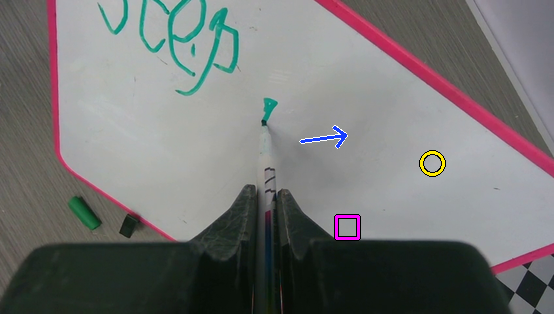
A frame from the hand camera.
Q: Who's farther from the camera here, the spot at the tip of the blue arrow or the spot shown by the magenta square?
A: The spot shown by the magenta square is deeper.
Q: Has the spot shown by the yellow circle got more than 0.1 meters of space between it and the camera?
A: Yes
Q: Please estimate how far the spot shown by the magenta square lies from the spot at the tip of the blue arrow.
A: approx 0.080 meters
